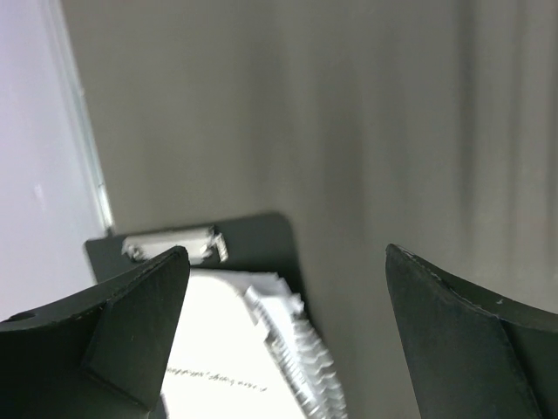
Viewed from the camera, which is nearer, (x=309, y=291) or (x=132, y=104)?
(x=309, y=291)

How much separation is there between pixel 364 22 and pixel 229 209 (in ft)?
0.49

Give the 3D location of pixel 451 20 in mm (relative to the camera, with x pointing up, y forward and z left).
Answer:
(98, 175, -87)

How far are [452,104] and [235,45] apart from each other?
0.14 m

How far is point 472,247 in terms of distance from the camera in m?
0.20

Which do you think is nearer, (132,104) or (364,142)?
(364,142)

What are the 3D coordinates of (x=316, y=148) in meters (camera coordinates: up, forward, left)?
(0.039, 0.218, -0.021)

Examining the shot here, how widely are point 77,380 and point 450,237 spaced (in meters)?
0.19

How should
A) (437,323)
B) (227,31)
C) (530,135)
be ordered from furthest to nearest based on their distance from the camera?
1. (227,31)
2. (530,135)
3. (437,323)

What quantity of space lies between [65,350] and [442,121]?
0.19 meters

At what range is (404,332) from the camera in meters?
0.12

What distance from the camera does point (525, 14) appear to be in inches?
6.42

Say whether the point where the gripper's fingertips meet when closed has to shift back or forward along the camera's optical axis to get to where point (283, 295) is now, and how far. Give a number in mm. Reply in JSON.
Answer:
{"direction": "forward", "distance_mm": 67}

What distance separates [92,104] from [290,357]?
0.830ft

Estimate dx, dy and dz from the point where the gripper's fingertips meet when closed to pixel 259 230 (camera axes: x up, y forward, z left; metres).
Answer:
(0.005, 0.098, 0.018)

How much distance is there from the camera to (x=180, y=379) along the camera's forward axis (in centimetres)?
30.7

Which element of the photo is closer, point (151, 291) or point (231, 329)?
point (151, 291)

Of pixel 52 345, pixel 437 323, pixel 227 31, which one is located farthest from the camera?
pixel 227 31

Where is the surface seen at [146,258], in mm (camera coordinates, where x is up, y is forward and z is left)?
(-42, 291, 118)

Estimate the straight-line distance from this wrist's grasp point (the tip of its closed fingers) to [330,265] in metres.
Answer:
0.09

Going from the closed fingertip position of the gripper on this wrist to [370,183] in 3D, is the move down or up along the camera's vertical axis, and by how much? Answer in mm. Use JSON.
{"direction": "up", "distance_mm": 35}

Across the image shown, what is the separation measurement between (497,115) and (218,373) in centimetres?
27.2

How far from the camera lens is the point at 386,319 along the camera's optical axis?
22.7 centimetres

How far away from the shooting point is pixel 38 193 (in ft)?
1.03

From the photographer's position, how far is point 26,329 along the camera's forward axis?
6.0 cm

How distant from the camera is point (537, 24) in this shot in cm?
16.2

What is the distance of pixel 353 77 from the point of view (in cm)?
19.9
